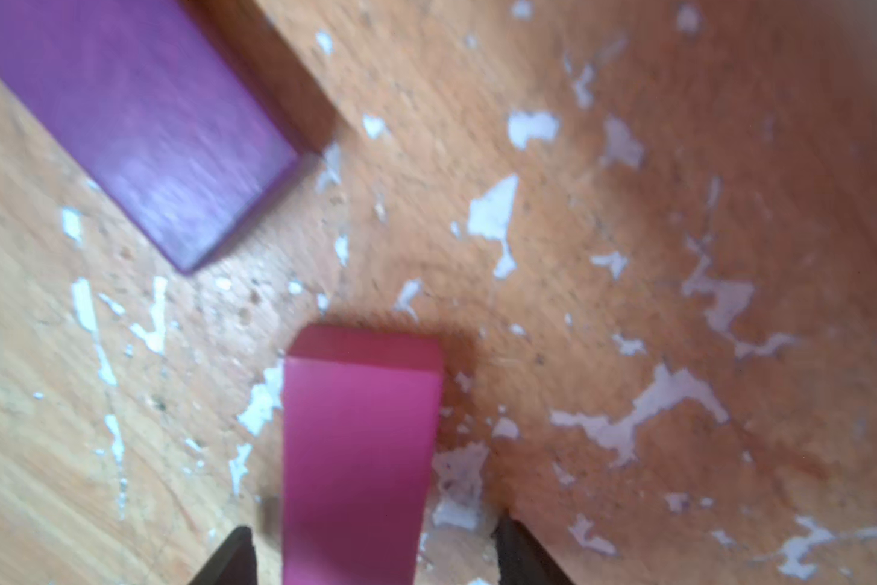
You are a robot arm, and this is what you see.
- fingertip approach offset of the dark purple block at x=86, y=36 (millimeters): 7
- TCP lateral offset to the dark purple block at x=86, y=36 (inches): left by 1.7
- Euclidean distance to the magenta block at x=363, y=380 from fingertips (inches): 1.8
